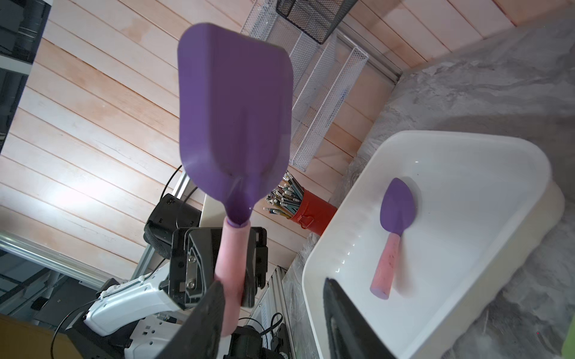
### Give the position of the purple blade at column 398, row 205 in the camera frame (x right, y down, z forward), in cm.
(21.9, 4.6, 35.8)

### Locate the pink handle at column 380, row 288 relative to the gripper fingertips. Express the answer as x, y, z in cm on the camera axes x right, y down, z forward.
(14.7, 9.6, 18.8)

